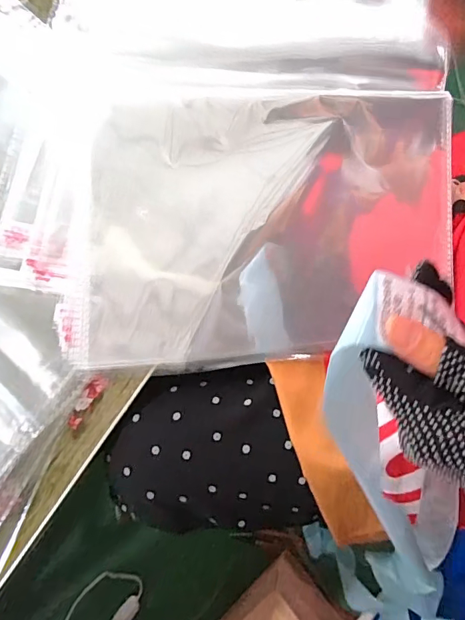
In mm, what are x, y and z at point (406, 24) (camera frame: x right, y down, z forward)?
(146, -240, 298)

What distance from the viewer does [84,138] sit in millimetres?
348

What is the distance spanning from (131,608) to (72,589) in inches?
5.05

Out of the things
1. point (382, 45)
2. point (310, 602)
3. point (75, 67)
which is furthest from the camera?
point (310, 602)

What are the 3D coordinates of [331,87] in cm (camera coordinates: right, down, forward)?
(8.3, -18.7, 31.5)

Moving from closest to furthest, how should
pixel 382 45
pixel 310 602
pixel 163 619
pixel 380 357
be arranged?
pixel 380 357 < pixel 382 45 < pixel 310 602 < pixel 163 619

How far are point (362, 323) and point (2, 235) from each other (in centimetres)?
29.4

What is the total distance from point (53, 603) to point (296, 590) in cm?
42.4

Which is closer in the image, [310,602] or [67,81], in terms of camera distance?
[67,81]

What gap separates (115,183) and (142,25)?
143 millimetres

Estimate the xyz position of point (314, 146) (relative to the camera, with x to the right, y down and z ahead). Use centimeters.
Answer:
(6.8, -13.5, 32.1)

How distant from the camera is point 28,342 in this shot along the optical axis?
364 millimetres

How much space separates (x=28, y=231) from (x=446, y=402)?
12.84 inches

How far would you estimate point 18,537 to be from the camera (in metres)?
0.36

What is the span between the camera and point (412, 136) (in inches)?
13.09

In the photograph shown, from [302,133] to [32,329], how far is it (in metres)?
0.26

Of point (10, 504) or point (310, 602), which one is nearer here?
point (10, 504)

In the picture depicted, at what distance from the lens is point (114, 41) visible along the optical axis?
344 mm

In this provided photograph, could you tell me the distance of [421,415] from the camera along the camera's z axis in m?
0.19

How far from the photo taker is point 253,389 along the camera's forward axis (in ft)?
1.16

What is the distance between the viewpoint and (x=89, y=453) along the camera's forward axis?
35.0 cm

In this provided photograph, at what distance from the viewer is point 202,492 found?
345 millimetres
